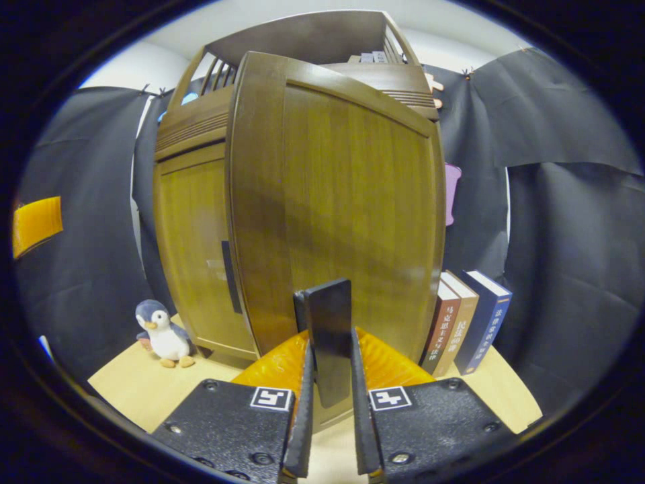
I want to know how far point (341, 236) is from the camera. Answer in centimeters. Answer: It's about 17.2cm away.
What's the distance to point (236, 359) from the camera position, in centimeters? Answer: About 53.0cm from the camera.
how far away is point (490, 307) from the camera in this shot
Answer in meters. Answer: Roughly 0.320m from the viewpoint.
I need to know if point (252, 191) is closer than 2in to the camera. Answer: no
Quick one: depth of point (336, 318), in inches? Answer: Looks like 4.8in.
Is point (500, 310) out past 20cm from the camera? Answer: yes
